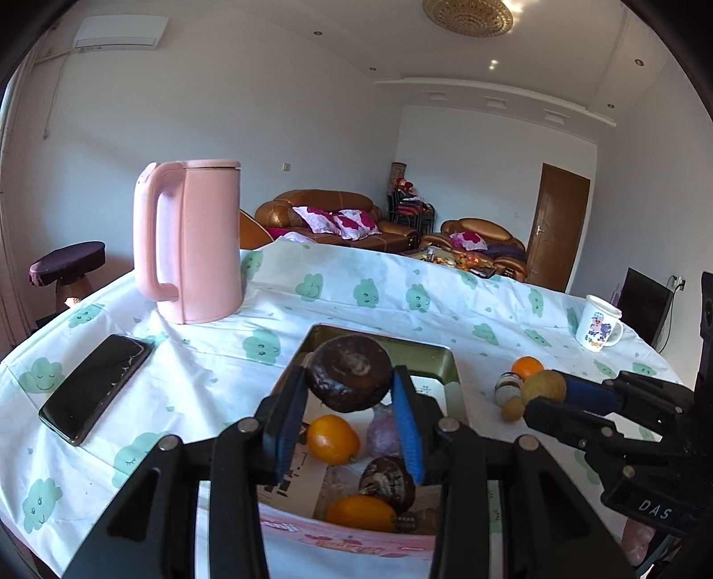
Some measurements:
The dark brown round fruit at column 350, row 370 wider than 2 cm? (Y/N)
Y
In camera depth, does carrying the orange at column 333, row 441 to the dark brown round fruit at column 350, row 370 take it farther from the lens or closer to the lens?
closer
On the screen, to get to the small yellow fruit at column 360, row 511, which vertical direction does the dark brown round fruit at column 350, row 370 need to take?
down
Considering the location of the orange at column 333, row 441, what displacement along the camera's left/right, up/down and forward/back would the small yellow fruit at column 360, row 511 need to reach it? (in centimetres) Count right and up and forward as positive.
(-1.7, +2.0, +5.2)
